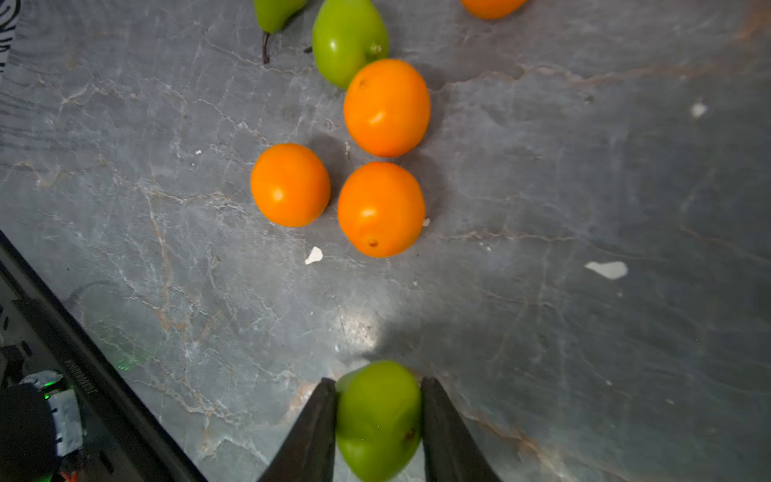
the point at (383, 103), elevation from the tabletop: 2.9 cm
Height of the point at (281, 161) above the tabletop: 2.7 cm
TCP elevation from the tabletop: 2.2 cm
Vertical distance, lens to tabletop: 11.4 cm
